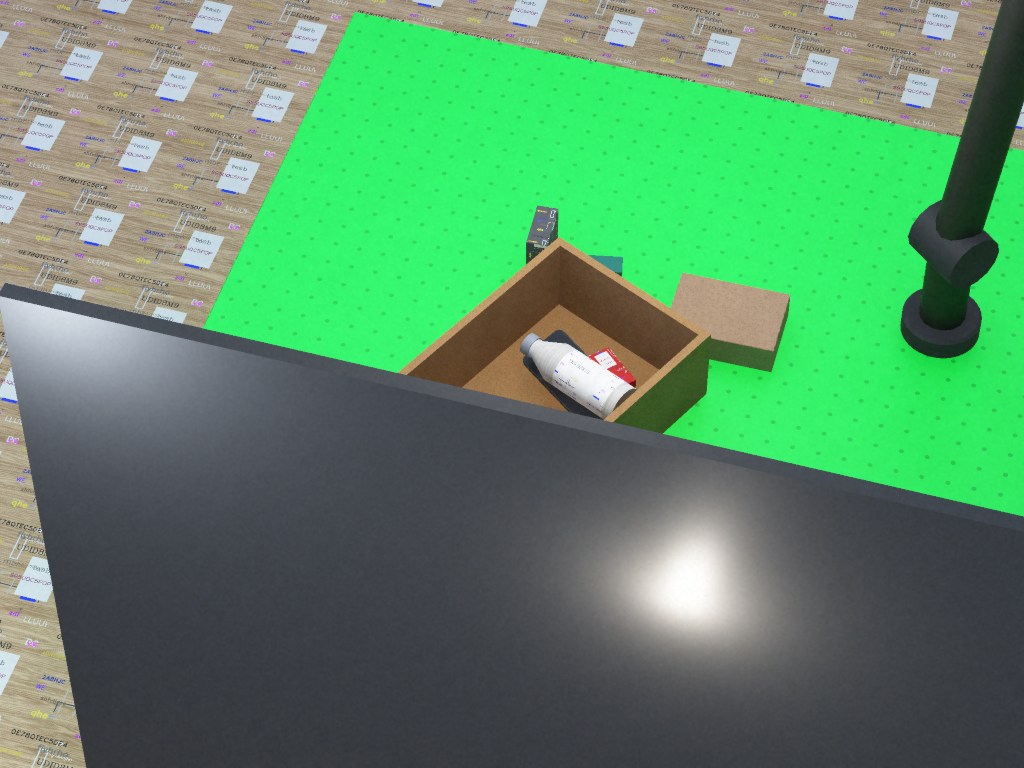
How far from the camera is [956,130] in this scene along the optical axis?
5364mm

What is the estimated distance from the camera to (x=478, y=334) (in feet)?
13.411

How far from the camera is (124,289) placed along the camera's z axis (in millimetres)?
5125

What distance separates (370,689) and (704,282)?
2.520 ft

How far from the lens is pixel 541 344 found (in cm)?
406.6

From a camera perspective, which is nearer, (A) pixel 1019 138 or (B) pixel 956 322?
(B) pixel 956 322

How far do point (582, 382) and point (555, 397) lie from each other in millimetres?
74

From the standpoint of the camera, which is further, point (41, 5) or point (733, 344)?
point (41, 5)

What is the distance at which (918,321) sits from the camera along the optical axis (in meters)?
4.164

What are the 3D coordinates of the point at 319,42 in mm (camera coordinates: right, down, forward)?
(-340, -603, 5503)

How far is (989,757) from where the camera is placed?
355.0 cm

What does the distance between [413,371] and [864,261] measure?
2.262ft

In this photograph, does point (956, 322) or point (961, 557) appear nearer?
point (961, 557)

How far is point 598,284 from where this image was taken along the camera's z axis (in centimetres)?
412.9

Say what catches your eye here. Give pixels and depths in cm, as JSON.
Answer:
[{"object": "box", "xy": [735, 319], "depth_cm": 415.4}]

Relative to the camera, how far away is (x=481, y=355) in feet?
13.537

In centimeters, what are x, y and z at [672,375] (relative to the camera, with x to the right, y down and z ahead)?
(20.7, -1.1, 400.9)

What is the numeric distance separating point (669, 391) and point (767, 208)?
434 mm
